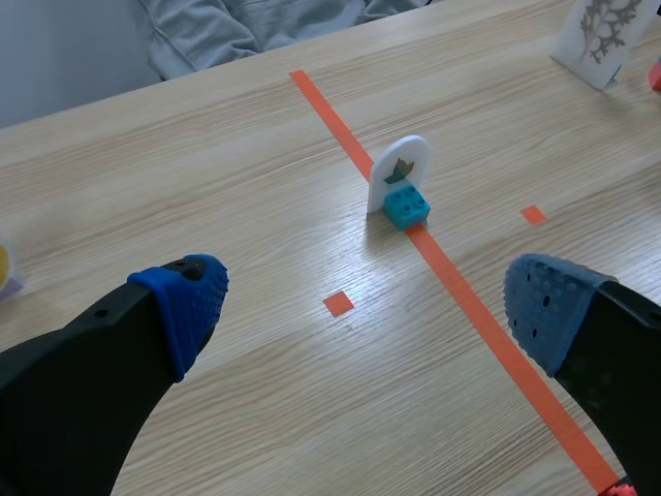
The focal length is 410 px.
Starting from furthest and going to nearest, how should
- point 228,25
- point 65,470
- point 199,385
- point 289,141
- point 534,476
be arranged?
point 228,25
point 289,141
point 199,385
point 534,476
point 65,470

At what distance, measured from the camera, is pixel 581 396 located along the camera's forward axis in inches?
3.61

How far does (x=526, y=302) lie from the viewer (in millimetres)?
107

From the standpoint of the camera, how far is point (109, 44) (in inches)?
31.45

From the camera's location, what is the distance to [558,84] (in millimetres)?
516

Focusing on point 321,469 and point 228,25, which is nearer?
point 321,469

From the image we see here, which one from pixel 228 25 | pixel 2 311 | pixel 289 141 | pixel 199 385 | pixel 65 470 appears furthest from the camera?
pixel 228 25

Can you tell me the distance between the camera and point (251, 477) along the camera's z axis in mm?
281

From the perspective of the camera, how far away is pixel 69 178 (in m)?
0.437

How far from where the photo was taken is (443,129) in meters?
0.472

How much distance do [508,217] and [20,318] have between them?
0.458 metres

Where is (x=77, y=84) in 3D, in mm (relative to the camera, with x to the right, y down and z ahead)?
(-511, -345, 800)

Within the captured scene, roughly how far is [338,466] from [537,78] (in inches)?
20.51

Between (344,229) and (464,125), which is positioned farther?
(464,125)

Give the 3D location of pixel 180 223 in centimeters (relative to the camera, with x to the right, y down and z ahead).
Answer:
(-15.3, -3.3, 40.2)

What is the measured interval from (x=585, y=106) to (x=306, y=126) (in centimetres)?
34.2

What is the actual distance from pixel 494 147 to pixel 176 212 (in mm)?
352

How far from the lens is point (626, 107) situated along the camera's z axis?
49.0 centimetres

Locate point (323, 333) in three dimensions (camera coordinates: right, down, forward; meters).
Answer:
(-0.009, 0.064, 0.338)

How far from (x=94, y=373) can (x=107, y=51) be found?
0.943 metres

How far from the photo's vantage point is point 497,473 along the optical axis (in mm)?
280

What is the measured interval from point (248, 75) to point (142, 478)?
0.467 metres

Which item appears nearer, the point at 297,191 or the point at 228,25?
the point at 297,191
